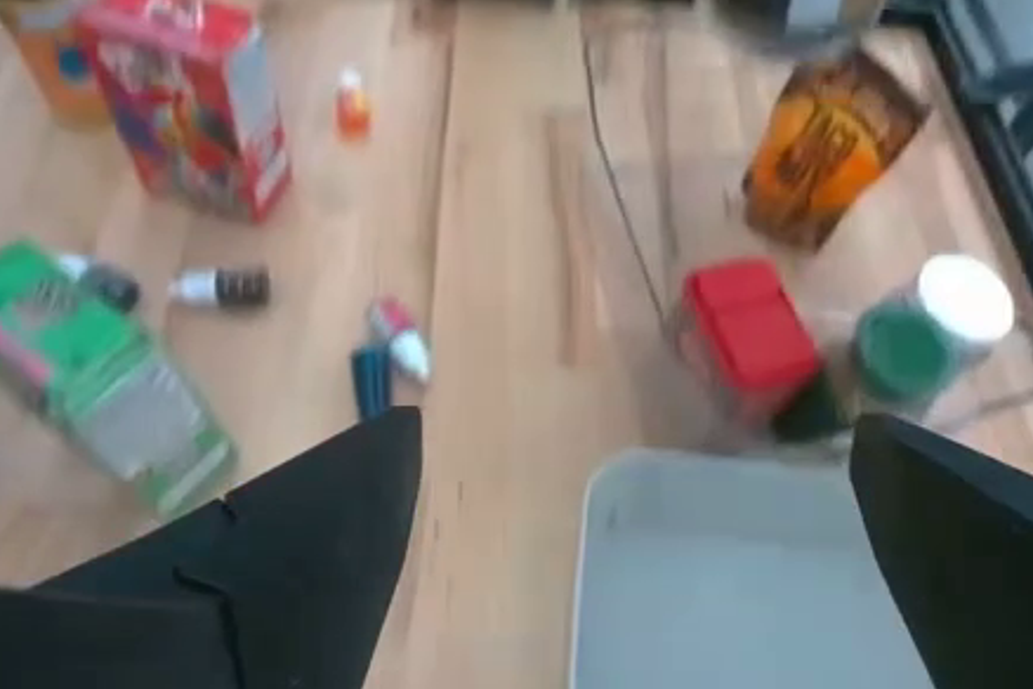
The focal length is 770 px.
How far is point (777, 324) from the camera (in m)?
0.352
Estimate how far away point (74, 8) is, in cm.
40.2
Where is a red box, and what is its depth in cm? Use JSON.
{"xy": [175, 50], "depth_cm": 34.8}
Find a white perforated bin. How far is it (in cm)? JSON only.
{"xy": [741, 631], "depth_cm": 35.7}
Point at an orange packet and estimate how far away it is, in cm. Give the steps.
Pixel: (847, 114)
Edges: (750, 225), (884, 69)
Size in pixels = √((884 − 750)² + (225 − 69)²) = 206 px
Actual size ≈ 12.2 cm
Depth = focal length × actual size ÷ size in pixels = 770 × 12.2 ÷ 206 = 45.6 cm
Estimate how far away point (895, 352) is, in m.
0.322
